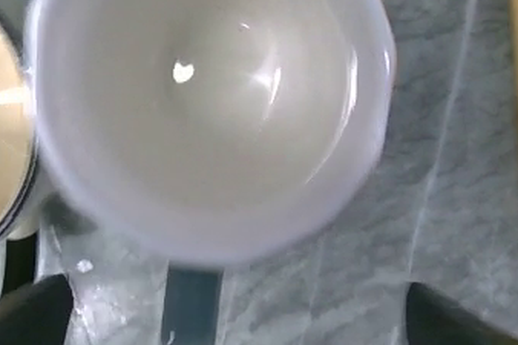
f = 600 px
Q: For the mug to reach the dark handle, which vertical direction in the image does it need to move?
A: down
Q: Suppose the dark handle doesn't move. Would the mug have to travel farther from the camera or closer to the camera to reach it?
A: closer
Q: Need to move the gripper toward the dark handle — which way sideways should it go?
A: left
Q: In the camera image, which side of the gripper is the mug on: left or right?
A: left
